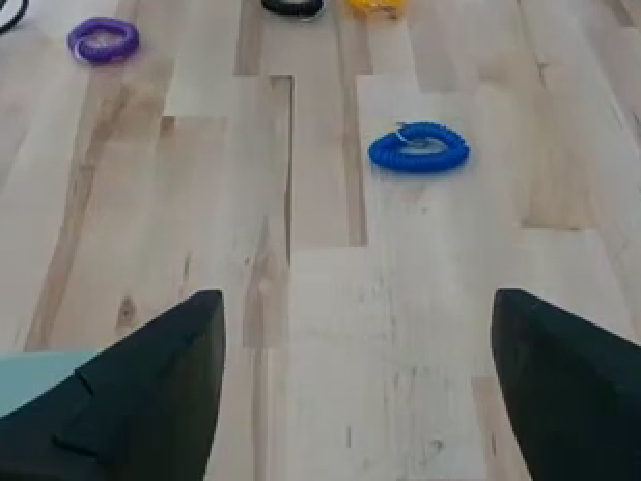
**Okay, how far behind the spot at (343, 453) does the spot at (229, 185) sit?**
10.2 cm

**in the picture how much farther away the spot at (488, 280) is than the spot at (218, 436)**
5.6 cm

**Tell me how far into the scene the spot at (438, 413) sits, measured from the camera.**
31.5 cm

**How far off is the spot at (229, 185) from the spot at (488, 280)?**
16.0 cm

